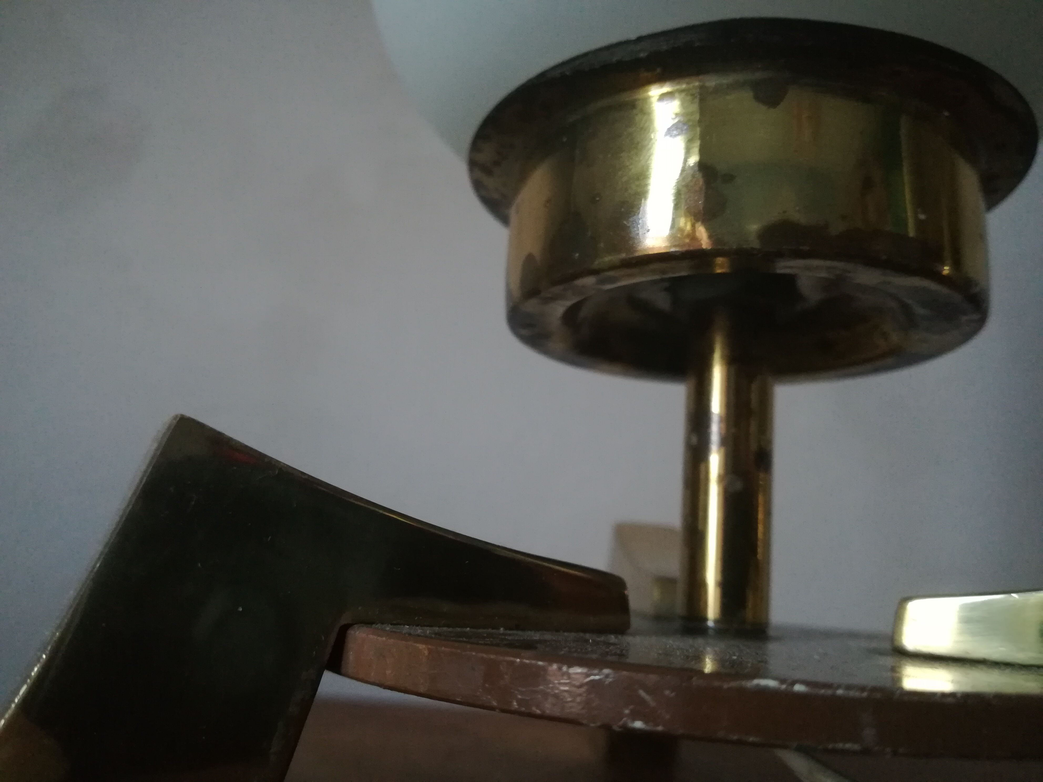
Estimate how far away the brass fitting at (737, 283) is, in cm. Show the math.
Edges: (753, 19), (753, 630)
Real span ≈ 10.1 cm
Span in pixels = 630 - 19 = 611 px
Focal length ≈ 780 px
Depth = focal length · real span / span in pixels = 780 · 10.1 / 611 = 12.9 cm
